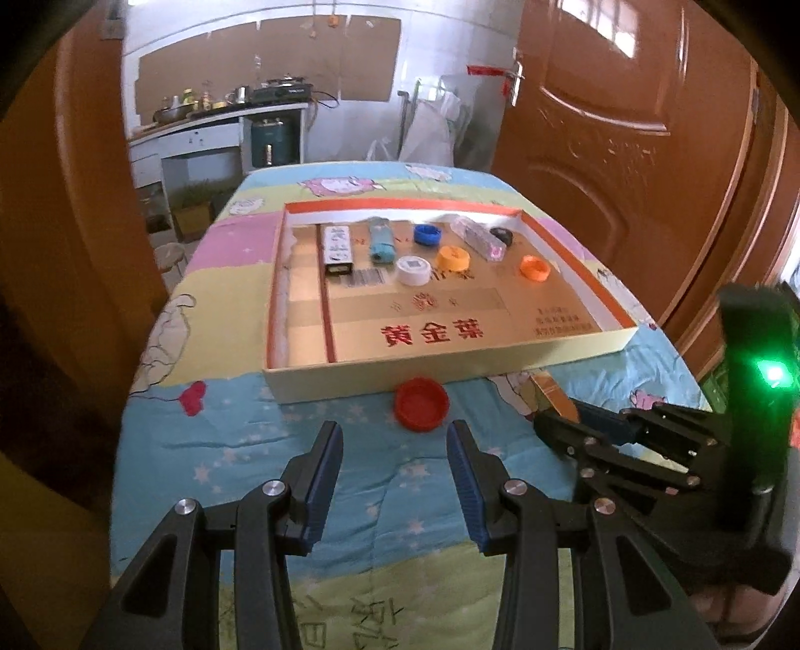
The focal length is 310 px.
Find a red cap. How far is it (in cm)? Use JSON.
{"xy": [421, 404], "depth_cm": 17.4}
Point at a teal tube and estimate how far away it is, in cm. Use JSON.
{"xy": [379, 243], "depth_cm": 27.3}
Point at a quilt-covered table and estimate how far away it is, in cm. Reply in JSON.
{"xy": [210, 450], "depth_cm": 14.1}
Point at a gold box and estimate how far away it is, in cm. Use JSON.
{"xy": [550, 393], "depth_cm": 17.5}
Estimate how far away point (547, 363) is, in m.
0.21
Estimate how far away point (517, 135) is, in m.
0.79
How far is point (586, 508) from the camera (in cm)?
6.7
